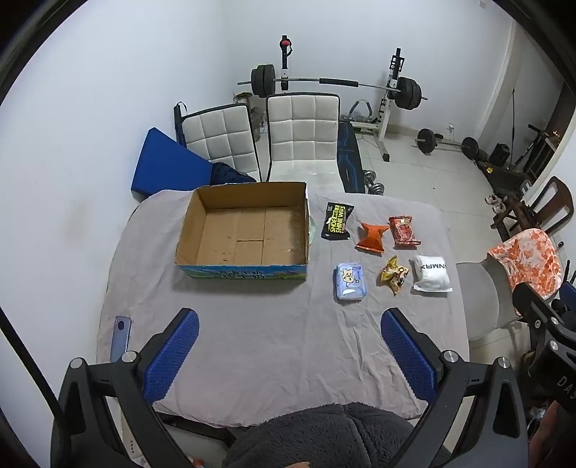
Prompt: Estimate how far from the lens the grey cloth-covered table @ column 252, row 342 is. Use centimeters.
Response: Depth: 49.6 centimeters.

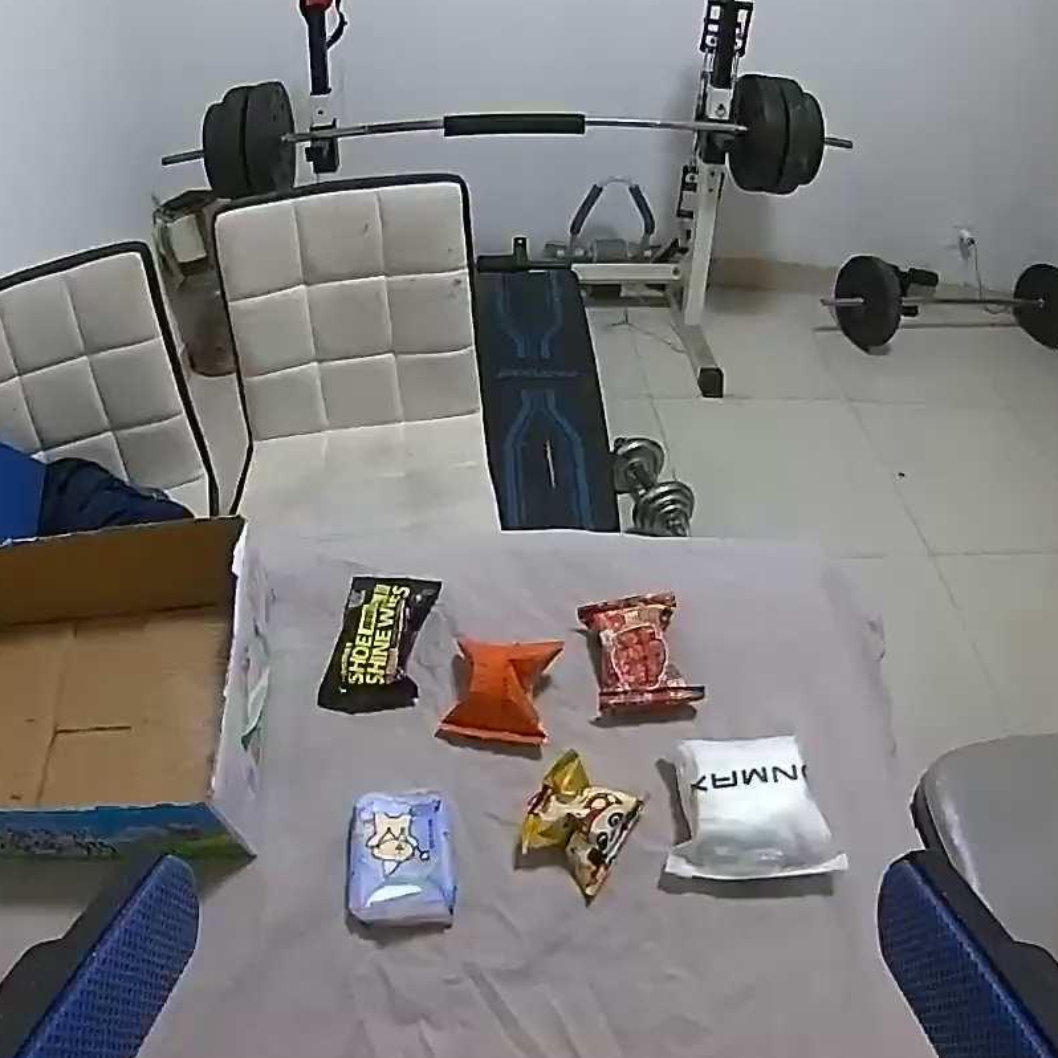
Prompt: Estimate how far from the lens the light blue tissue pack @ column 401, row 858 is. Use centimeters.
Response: Depth: 55.5 centimeters.

